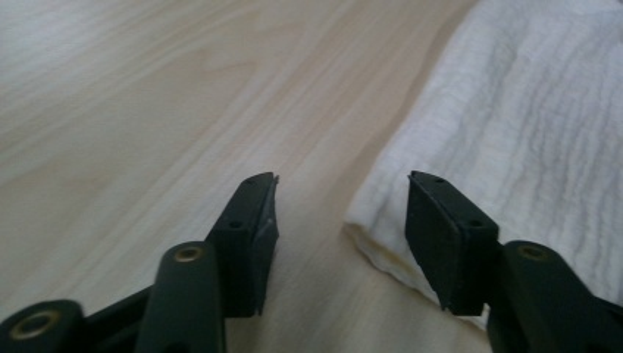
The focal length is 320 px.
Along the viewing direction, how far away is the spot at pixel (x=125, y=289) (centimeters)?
9.9
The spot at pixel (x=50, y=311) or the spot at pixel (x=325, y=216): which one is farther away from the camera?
spot at pixel (x=325, y=216)
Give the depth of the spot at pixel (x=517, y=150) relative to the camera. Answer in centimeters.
16.1
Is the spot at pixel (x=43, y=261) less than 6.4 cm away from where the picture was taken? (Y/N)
N
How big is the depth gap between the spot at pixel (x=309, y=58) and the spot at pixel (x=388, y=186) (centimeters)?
2.4
